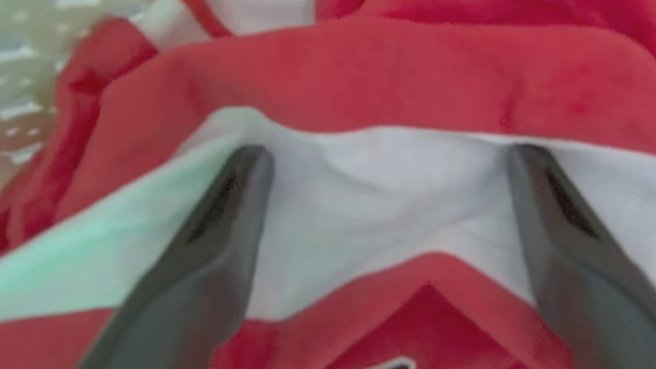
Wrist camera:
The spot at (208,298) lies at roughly 8.1 cm from the camera.
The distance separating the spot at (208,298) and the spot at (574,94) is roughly 6.8 cm.
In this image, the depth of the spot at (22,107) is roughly 10.9 cm.
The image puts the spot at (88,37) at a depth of 10.4 cm.
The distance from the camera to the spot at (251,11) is 11.7 cm.
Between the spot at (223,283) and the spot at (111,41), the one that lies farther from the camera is the spot at (111,41).
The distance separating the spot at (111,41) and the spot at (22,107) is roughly 2.0 cm.
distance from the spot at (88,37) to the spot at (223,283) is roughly 5.2 cm
